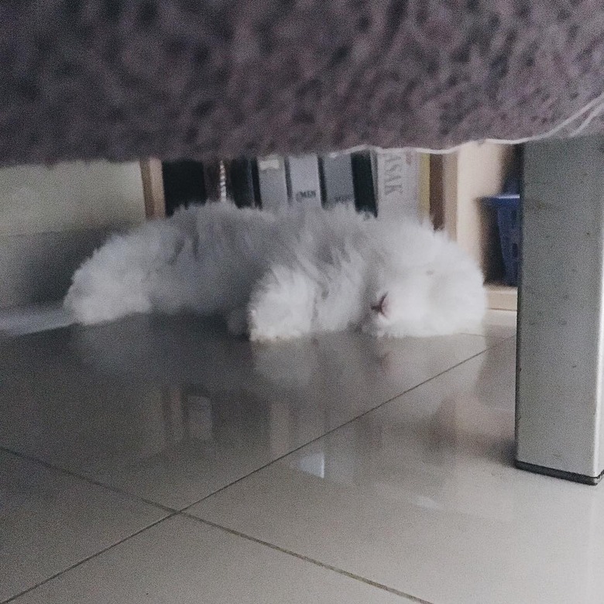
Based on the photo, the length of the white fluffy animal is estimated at 0.368 m.
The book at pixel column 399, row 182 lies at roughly 1.158 m from the camera.
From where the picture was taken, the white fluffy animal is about 0.956 m away.
